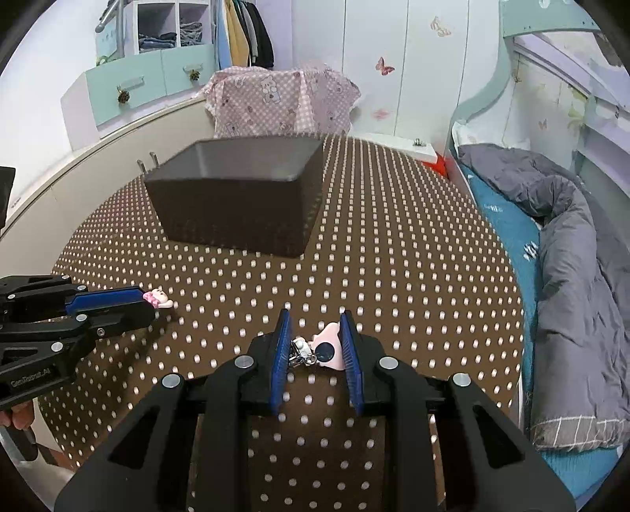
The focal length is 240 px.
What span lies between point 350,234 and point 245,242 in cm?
9.0

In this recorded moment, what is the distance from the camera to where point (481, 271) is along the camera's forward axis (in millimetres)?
177

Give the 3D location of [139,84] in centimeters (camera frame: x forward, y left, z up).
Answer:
(58.1, 68.8, 67.9)

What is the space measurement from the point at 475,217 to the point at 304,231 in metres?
0.20

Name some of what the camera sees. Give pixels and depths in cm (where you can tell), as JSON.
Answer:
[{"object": "metal clasp", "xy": [301, 353], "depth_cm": 11.9}, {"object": "grey duvet", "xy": [571, 256]}]

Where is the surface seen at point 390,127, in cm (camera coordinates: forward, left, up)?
(144.3, -52.1, 88.7)

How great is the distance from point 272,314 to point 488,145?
5.079ft

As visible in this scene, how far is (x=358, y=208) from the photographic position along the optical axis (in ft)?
0.79

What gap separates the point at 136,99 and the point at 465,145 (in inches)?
64.65

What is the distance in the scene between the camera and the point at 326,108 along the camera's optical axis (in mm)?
1074

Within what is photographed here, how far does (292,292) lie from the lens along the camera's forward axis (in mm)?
170

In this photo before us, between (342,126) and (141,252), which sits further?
(342,126)

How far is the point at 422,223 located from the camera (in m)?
0.23

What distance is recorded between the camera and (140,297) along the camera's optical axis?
0.13 metres

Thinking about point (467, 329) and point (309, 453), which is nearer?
point (309, 453)

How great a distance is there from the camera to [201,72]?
843 millimetres

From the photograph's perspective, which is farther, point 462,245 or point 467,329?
point 462,245

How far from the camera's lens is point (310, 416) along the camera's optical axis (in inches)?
4.22
